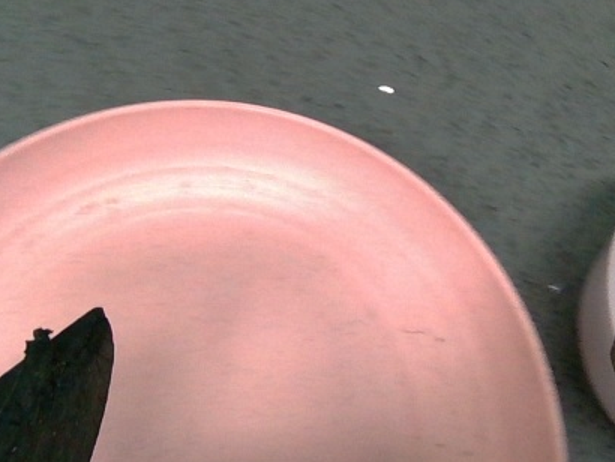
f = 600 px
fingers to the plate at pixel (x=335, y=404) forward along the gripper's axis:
64 mm
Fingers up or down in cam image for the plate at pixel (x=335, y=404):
down
